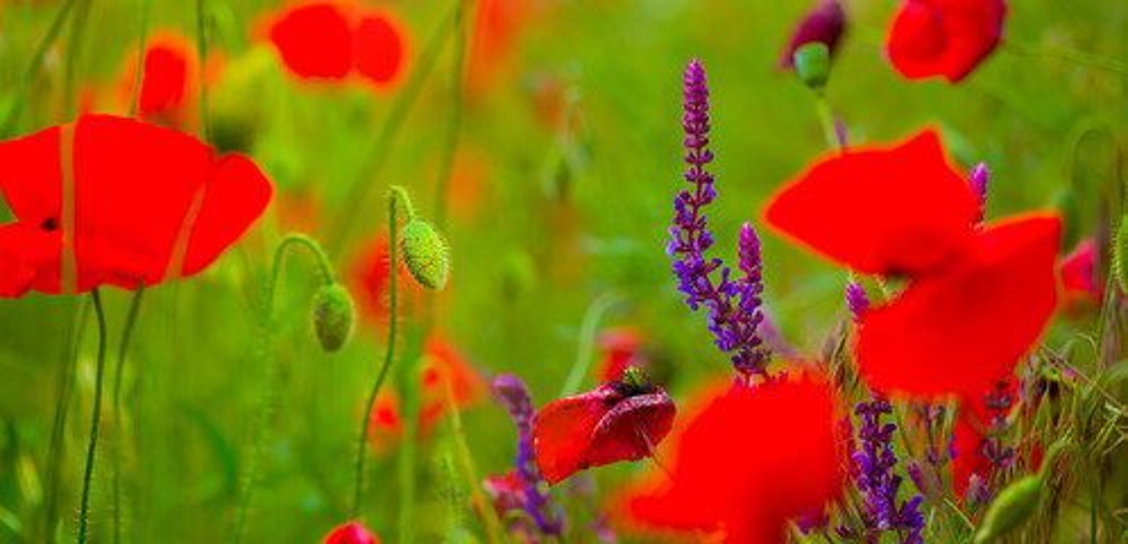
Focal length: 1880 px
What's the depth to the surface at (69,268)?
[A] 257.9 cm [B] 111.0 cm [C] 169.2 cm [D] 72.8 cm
D
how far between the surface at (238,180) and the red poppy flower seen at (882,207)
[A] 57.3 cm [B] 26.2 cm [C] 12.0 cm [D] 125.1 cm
B
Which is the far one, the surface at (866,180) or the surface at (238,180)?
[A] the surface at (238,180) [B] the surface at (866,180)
A
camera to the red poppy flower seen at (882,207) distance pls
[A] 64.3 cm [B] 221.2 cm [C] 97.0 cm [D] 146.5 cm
A
